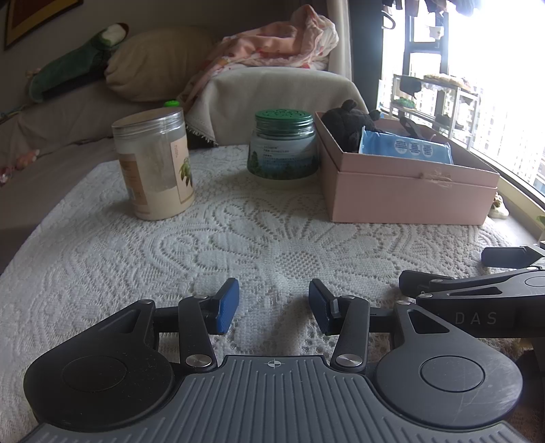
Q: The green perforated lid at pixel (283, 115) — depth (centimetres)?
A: 25.9 cm
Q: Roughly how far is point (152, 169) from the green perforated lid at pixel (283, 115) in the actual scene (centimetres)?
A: 14.7 cm
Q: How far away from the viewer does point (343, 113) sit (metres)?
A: 0.296 m
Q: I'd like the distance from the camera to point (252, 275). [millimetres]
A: 180 mm
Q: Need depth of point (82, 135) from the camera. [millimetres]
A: 818 mm
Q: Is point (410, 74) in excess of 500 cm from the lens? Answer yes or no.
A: no
